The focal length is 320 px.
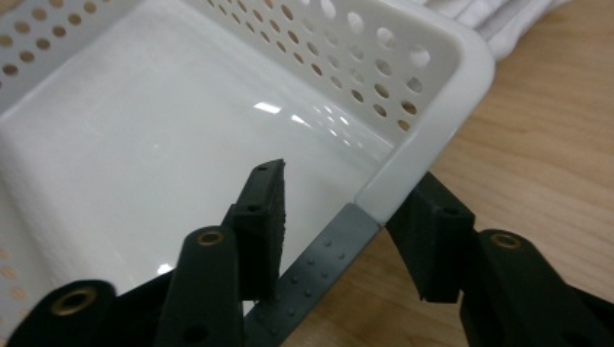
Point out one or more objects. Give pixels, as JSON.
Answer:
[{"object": "grey strip", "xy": [319, 266]}]

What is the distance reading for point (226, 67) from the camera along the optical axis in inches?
8.81

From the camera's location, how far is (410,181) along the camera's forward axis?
8.3 centimetres

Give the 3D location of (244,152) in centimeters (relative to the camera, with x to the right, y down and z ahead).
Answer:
(-3.8, -1.3, 19.4)

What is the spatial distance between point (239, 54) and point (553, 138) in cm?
20.4

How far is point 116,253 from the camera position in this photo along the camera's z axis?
7.14 inches

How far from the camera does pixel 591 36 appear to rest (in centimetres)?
19.7

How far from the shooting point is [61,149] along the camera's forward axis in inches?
8.71

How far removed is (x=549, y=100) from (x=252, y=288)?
20.1cm

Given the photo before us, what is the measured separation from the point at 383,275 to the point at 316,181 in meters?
0.060

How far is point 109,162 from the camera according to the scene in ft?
0.694

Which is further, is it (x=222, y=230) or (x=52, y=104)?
(x=52, y=104)

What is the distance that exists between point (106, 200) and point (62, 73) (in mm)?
127

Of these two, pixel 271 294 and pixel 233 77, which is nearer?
pixel 271 294

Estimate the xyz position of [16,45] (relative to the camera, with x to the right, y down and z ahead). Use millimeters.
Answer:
(-205, -90, 221)

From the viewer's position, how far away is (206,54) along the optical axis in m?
0.232

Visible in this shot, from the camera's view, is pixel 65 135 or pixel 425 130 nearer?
pixel 425 130

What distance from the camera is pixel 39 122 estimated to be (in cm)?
23.2
